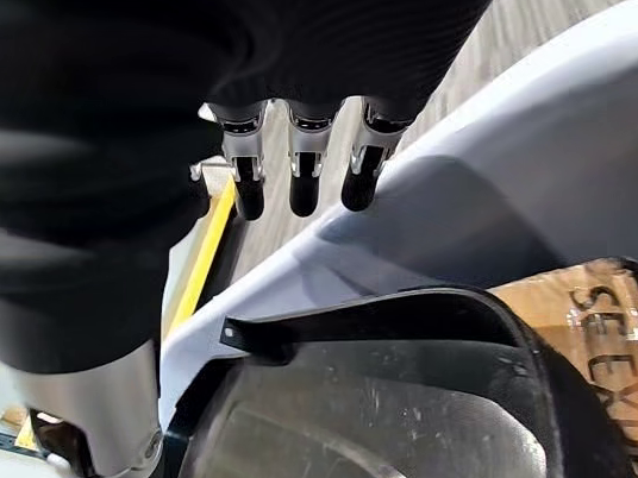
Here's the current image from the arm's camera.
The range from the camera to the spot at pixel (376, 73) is eight centimetres.
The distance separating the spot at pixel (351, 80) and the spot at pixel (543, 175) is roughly ten centimetres.
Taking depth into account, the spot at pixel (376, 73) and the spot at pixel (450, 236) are eleven centimetres apart.
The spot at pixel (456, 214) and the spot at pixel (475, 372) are seven centimetres apart.
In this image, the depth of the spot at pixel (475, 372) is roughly eleven centimetres.
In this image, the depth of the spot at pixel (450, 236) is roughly seventeen centimetres.
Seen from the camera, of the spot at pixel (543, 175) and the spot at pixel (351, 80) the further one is the spot at pixel (543, 175).
